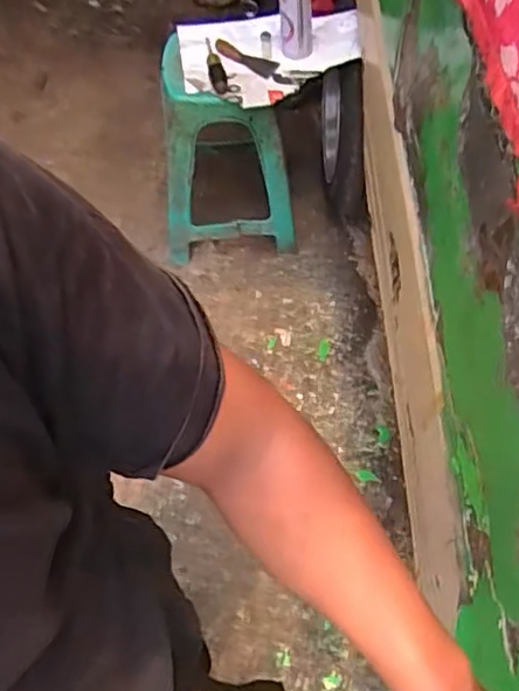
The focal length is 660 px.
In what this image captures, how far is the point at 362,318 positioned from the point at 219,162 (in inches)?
22.94

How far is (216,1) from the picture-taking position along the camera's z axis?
2.121 metres

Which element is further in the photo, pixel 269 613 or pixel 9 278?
pixel 269 613

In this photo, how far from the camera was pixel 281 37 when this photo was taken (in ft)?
4.453

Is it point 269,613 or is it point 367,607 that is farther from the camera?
point 269,613

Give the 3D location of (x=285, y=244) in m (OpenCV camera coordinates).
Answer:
(0.068, -0.252, 1.660)

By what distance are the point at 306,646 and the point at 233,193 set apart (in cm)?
115.8

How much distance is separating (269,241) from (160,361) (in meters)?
1.414

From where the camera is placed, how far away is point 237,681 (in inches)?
47.66

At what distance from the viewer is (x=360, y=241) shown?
1688 mm

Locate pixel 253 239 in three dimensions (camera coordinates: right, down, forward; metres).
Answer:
(-0.014, -0.270, 1.703)

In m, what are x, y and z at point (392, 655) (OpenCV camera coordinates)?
(0.083, 0.192, 0.403)

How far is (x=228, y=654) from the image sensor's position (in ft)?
4.053

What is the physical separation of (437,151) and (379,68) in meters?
0.603

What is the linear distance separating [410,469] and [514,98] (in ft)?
1.922

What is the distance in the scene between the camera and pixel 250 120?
1368 mm

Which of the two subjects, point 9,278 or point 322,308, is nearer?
point 9,278

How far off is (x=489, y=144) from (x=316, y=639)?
97.0cm

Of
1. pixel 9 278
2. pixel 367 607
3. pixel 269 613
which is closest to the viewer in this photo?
pixel 9 278

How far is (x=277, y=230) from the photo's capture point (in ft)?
5.356

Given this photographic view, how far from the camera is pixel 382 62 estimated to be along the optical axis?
54.10 inches

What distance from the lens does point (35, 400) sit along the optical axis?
24.6 cm

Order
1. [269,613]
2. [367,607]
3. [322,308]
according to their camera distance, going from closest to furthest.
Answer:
1. [367,607]
2. [269,613]
3. [322,308]
